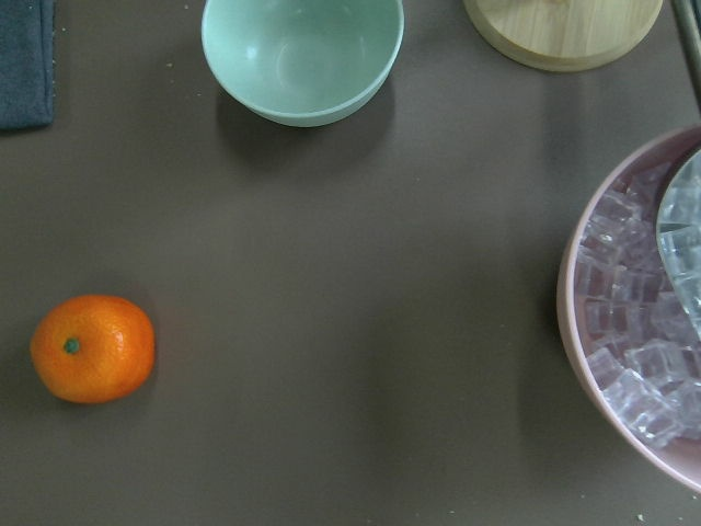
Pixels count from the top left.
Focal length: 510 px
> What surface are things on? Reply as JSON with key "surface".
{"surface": "plain dark grey-brown tabletop"}
> Would you say the surface at (x=78, y=252) or the orange near (x=93, y=349) is farther from the camera? Answer in a sentence.
Of the surface at (x=78, y=252) and the orange near (x=93, y=349), the more distant from the viewpoint is the surface at (x=78, y=252).
> Estimate depth: the pale-green bowl near (x=298, y=49). (in centimeters) Answer in a sentence.
As far as I can tell, the pale-green bowl near (x=298, y=49) is 38.8 centimeters from the camera.
> Estimate the camera's range to the surface at (x=473, y=311). (in centimeters) Answer in a sentence.
The distance between the lens and the surface at (x=473, y=311) is 35.6 centimeters.
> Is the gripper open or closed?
I can't tell, because no gripper fingers are clearly visible in the photo.
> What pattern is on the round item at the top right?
Light wood grain
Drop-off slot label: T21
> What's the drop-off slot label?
The drop-off slot label is T21.
